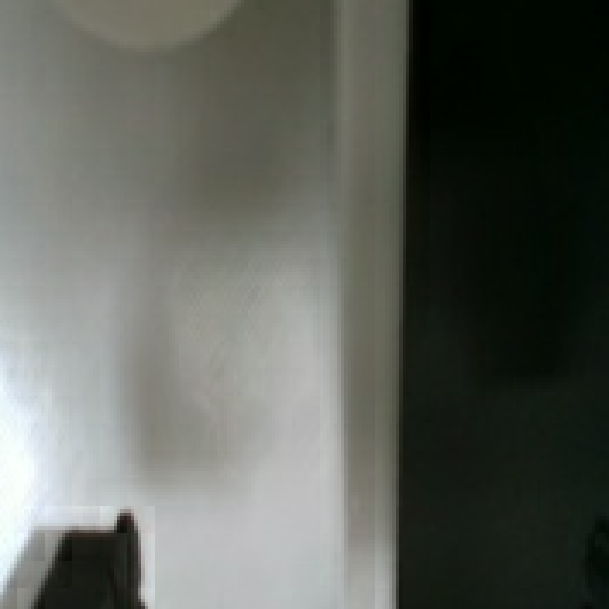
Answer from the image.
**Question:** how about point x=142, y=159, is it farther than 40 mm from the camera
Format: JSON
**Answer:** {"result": true}

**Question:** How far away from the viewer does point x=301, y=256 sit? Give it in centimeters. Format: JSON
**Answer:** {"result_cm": 9.4}

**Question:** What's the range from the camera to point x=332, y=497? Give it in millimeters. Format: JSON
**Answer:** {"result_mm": 106}

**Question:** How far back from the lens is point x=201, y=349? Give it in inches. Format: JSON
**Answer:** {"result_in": 3.9}

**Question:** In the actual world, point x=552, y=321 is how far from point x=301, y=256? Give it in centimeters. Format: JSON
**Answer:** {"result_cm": 4.7}

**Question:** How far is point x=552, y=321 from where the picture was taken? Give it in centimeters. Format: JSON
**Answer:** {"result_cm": 9.9}

